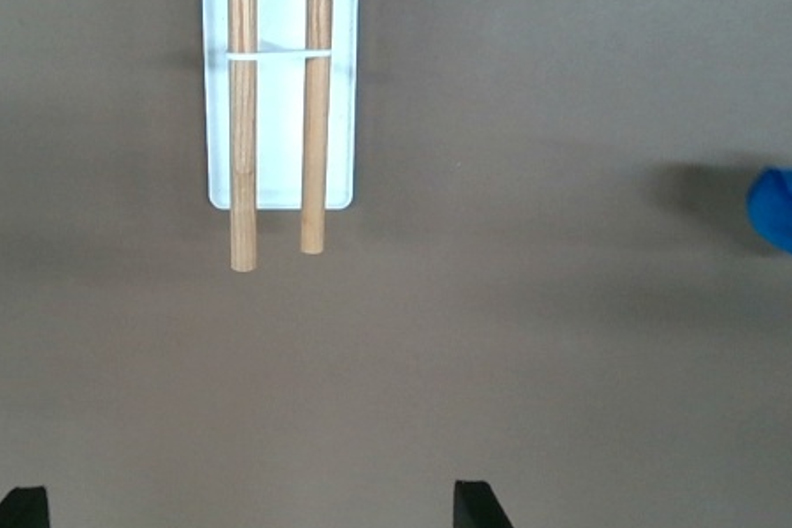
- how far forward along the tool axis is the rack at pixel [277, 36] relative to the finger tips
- I'd say 30.8 centimeters.
